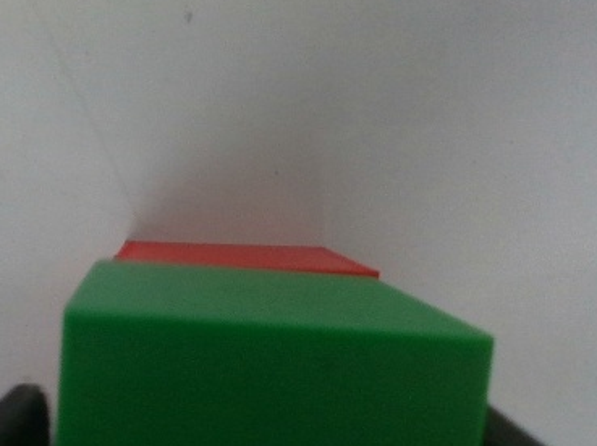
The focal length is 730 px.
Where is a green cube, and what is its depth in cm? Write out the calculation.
Location: (270, 396)
Edges: (58, 401), (483, 426)
Size in the image = sqrt((483 - 58)^2 + (426 - 401)^2) = 426 px
True size ≈ 5.3 cm
Distance from the camera = focal length * true size / size in the image = 730 * 5.3 / 426 = 9.1 cm
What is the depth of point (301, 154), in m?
0.178
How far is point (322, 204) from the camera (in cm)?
18.0
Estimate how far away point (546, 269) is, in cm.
18.4
